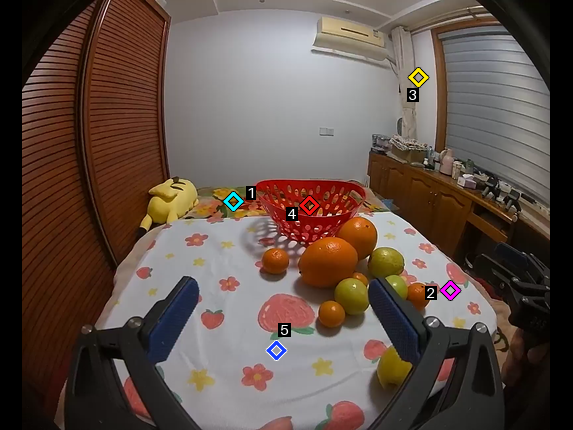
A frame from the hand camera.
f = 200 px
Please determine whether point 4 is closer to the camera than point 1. Yes
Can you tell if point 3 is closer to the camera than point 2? No
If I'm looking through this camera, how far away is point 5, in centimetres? 21.1 cm
